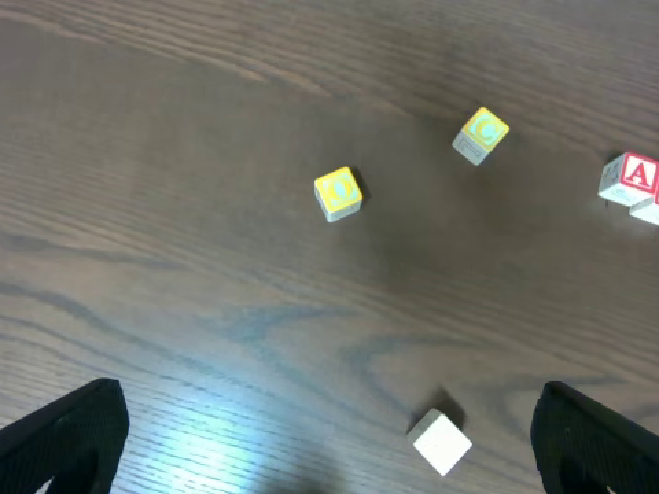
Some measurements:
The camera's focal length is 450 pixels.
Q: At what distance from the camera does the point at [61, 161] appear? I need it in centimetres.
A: Close to 38.1 centimetres.
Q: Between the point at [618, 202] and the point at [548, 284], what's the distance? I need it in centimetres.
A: approx 9.8 centimetres
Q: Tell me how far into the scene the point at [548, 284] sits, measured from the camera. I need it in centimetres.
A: 36.7 centimetres, roughly.
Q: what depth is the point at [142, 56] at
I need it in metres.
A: 0.404 metres from the camera.
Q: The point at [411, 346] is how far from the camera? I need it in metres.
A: The camera is 0.354 metres from the point at [411, 346].
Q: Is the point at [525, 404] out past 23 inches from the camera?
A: No.
